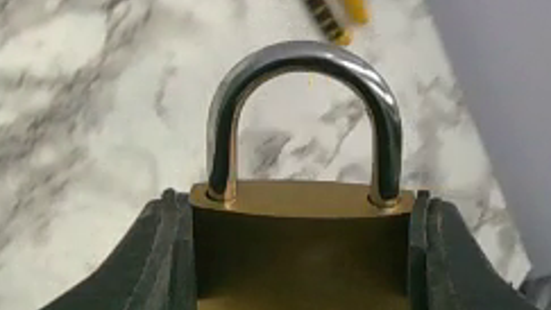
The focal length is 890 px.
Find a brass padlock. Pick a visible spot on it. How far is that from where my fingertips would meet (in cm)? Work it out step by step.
Where the fingertips would meet: at (311, 223), depth: about 14.9 cm
Brass padlock: at (295, 259), depth: about 13.7 cm
Ahead = object depth - fingertip depth = 13.7 - 14.9 = -1.2 cm
Right of the fingertips: about -0.2 cm
Down from the fingertips: about 0.4 cm
Total distance = sqrt(ahead^2 + right^2 + down^2) = sqrt((-1.2)^2 + (-0.2)^2 + 0.4^2) = 1.3 cm
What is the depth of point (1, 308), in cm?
32.0
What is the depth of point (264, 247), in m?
0.137
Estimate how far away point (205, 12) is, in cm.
49.0
